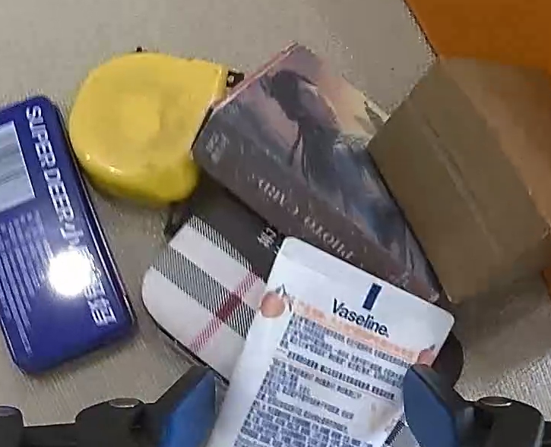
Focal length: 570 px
Q: Find a blue tin and give the pixel. If something is missing from the image, reply "null".
A: [39, 230]
Q: Locate a plaid case with one point. If something is missing from the image, reply "null".
A: [207, 291]
